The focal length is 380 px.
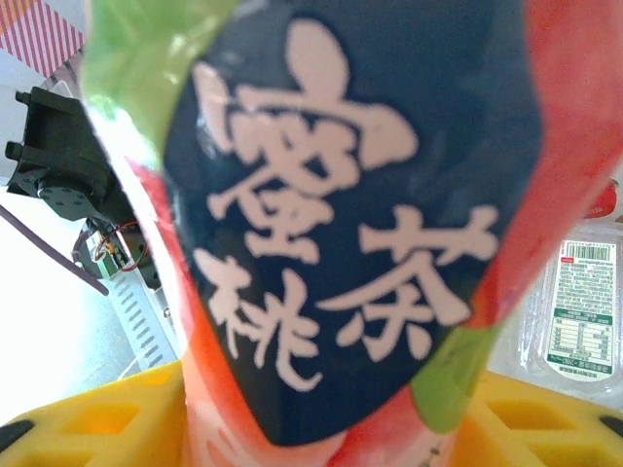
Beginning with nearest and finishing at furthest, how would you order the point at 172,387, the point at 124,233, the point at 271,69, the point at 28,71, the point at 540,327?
the point at 271,69, the point at 172,387, the point at 540,327, the point at 124,233, the point at 28,71

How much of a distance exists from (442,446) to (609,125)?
2.06 inches

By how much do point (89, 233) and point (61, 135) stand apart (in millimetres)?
158

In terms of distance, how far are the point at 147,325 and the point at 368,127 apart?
1.284 feet

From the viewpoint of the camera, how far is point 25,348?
0.430m

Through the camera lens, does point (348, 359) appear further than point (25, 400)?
No

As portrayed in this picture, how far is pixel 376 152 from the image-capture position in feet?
0.150

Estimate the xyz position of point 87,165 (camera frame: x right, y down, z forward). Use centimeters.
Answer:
(-17.8, -5.6, 30.7)

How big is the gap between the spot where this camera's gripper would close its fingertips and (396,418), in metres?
0.040

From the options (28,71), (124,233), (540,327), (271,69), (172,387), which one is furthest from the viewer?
(28,71)

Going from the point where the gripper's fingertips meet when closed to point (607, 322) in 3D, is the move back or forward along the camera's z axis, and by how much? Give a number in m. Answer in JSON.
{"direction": "forward", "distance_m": 0.111}

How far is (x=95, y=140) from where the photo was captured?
1.043ft

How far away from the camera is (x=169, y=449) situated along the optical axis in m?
0.067

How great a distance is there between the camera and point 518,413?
0.070 meters

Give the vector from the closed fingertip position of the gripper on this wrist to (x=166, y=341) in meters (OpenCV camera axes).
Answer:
(-0.138, 0.068, 0.277)

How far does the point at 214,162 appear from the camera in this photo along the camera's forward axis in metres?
0.049

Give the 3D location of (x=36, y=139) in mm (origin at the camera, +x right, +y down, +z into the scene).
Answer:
(-202, -71, 283)

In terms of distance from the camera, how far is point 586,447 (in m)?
0.057

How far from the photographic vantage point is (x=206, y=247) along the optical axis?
5.2 cm

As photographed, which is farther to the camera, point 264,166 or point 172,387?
point 172,387

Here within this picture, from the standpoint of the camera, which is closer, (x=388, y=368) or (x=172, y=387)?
(x=388, y=368)

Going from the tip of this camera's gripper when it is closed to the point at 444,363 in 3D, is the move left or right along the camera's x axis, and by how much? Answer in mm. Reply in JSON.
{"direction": "right", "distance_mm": 18}

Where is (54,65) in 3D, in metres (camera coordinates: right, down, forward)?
(-0.374, -0.252, 0.563)

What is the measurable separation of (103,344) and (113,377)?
0.118 ft

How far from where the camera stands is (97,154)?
316 mm

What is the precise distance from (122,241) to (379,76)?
1.356 ft

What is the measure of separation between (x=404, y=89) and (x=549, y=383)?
0.234 metres
